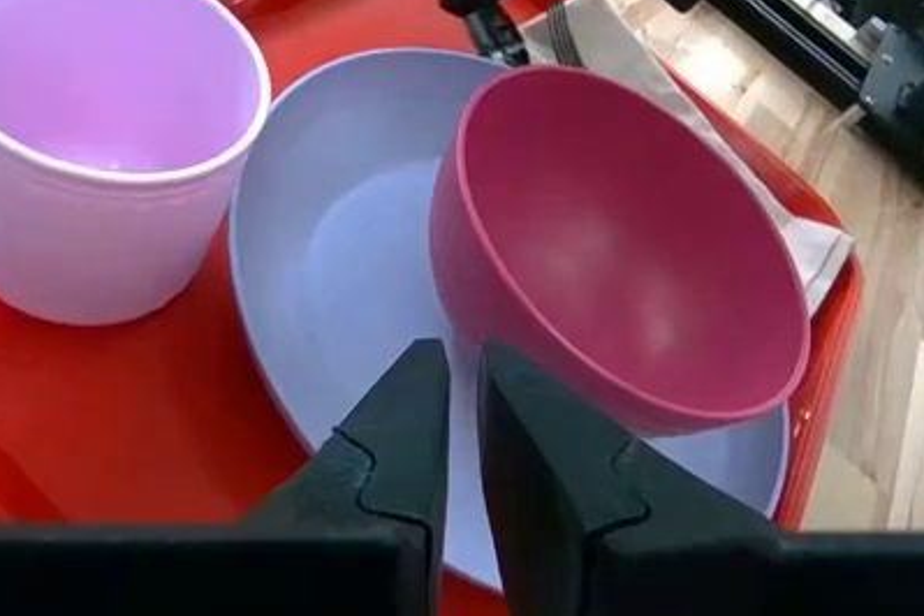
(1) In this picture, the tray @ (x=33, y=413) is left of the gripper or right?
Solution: Left
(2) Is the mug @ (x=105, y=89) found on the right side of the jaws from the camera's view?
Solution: No
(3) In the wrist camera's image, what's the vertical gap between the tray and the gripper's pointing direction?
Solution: Down 72 mm
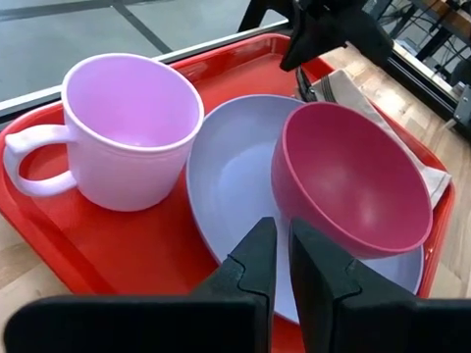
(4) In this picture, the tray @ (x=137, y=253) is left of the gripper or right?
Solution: Left
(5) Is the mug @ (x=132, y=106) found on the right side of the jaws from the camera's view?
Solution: No
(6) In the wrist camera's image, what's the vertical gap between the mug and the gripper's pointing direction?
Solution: Up 24 mm
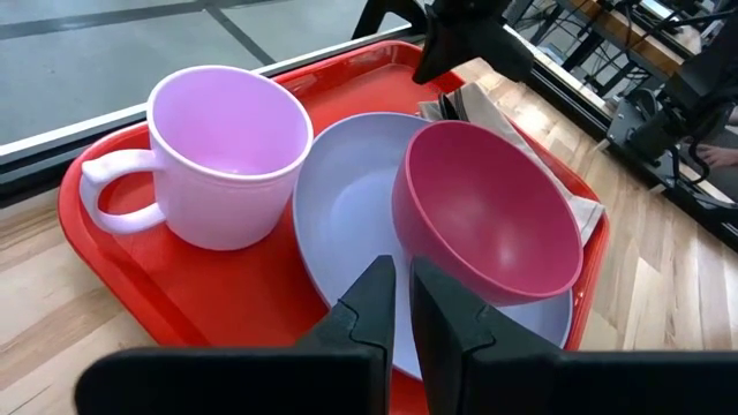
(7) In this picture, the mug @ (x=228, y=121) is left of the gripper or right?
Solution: Left
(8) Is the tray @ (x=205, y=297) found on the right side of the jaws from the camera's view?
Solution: No
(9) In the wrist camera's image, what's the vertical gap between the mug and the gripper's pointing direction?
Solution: Up 27 mm
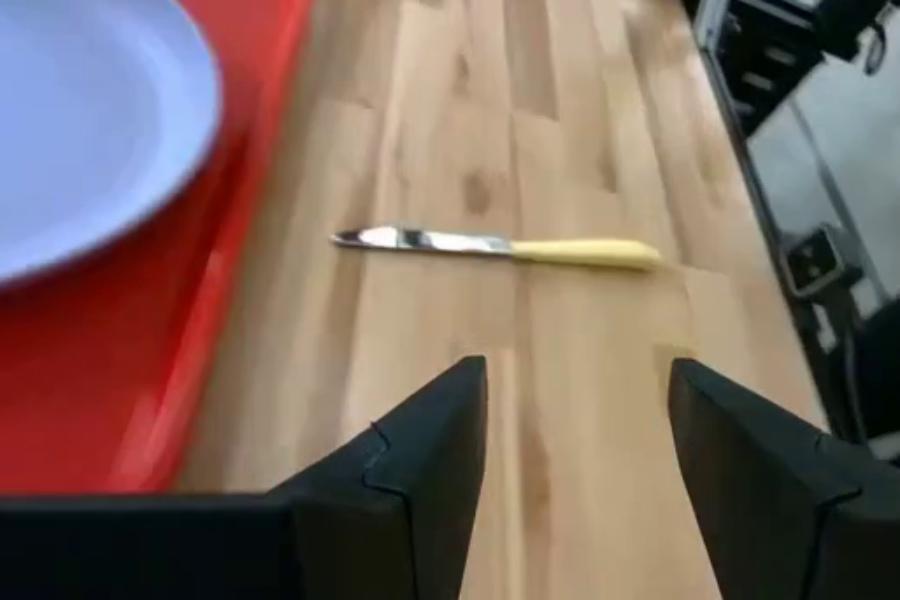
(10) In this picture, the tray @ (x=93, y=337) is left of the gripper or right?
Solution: Left
